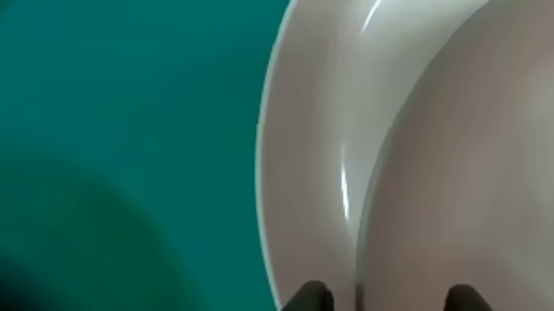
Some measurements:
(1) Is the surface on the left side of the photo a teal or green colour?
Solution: Yes, the surface on the left is teal green.
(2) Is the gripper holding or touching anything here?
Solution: The two dark fingertips are either side of a pale rim, but it isn't clear whether they're touching it.
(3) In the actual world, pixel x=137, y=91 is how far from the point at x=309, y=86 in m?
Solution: Around 0.056 m
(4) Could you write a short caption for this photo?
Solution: A close-up of glossy, pale dishware with curved rims against a plain backdrop.
